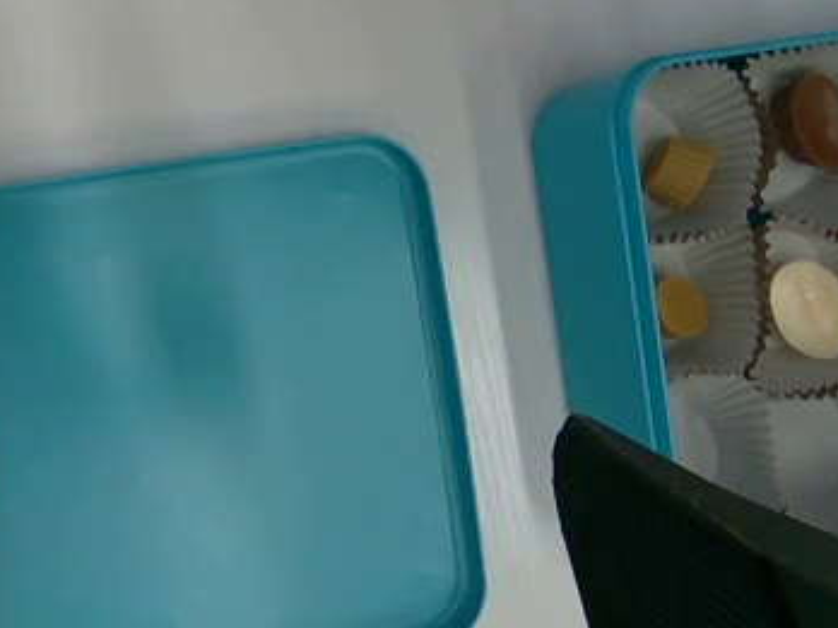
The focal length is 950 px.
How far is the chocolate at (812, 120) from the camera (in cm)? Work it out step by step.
True size ≈ 3.4 cm
Opposite edges: (812, 73), (812, 164)
Size in the image = 164 − 73 = 91 px
Depth = focal length × true size ÷ size in the image = 950 × 3.4 ÷ 91 = 35.5 cm
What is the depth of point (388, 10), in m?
0.329
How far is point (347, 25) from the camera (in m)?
0.326
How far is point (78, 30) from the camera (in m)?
0.306
